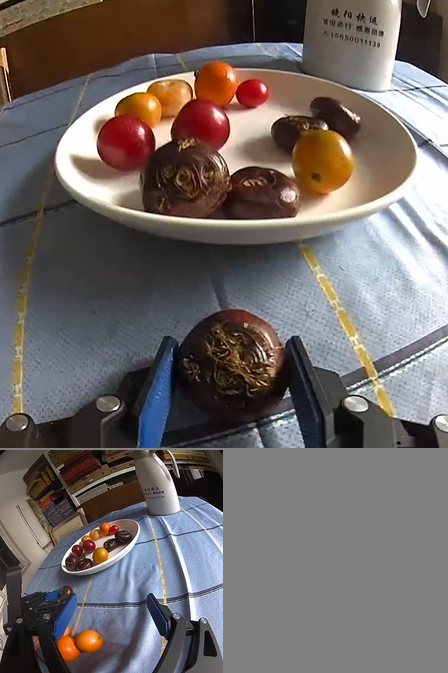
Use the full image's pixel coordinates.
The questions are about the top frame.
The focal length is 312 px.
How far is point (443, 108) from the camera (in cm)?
33.3
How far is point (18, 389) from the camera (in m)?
0.113
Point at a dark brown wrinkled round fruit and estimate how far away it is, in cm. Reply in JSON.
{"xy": [233, 364], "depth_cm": 9.9}
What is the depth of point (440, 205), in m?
0.191
